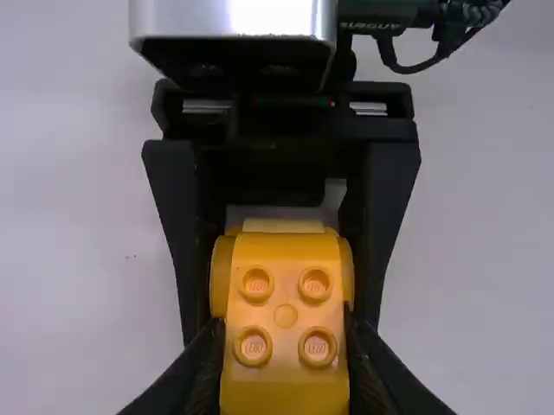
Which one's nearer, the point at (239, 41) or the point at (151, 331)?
point at (239, 41)

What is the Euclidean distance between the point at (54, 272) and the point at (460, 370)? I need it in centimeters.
18.8

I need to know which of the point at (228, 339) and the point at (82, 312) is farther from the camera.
point at (82, 312)

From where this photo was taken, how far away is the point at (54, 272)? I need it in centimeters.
16.1

